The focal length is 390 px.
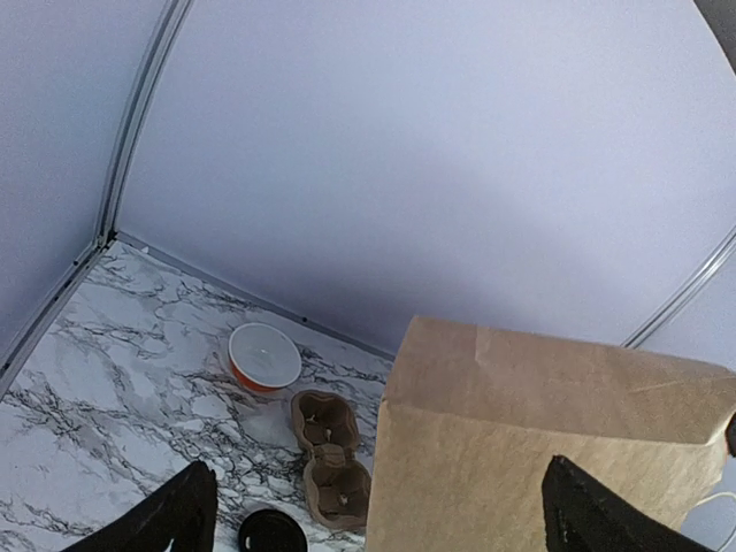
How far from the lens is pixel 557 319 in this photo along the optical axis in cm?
81.7

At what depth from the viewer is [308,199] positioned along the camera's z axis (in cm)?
62.9

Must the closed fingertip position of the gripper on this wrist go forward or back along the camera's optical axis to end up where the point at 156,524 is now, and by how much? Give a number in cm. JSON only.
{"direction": "back", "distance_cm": 3.0}

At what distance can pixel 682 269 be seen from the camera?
0.756m

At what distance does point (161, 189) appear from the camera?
0.595m

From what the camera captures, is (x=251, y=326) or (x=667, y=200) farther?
(x=667, y=200)

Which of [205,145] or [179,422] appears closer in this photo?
[179,422]

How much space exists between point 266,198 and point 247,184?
3.9 centimetres

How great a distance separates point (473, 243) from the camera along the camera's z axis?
0.693 meters

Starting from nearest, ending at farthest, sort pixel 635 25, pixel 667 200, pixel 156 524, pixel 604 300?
pixel 156 524 → pixel 635 25 → pixel 667 200 → pixel 604 300

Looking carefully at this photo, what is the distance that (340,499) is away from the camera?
0.491 metres

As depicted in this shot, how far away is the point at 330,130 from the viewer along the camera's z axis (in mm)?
564

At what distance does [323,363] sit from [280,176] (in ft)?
1.106

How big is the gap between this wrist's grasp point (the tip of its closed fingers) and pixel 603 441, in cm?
19.2

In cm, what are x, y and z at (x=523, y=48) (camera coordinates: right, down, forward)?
(22.8, -35.9, 49.2)

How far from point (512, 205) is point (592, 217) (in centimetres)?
18.2

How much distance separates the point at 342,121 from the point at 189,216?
1.036ft

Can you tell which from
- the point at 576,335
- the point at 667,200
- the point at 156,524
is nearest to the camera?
the point at 156,524

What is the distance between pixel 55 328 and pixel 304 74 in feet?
1.686

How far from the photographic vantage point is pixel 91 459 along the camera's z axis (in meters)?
0.338

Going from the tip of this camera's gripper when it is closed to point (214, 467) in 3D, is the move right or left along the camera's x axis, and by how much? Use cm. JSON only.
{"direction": "left", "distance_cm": 20.7}

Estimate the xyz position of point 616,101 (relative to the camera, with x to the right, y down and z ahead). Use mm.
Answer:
(419, -315, 534)

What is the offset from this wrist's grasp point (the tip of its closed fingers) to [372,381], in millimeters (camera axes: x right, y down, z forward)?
(-7, 134, 637)

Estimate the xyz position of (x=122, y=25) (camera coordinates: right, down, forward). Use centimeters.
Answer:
(-31.0, -31.6, 33.4)

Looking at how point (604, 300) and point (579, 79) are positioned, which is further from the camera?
point (604, 300)

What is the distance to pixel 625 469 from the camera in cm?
21.0

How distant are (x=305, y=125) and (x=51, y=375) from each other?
510 mm
